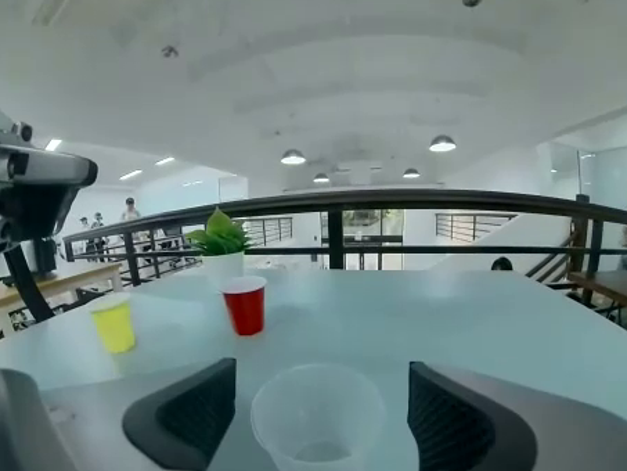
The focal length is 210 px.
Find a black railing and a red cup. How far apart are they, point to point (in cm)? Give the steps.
Black railing: at (252, 209), depth ≈ 88.6 cm
Red cup: at (242, 292), depth ≈ 29.8 cm
Offset across the image ≈ 33.1 cm
Depth offset = 88.6 - 29.8 = 58.8 cm
Distance = √(offset across the image² + depth offset²) = √(33.1² + 58.8²) = 67.5 cm
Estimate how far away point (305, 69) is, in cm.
293.3
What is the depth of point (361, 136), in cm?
497.6
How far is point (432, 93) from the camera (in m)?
3.302
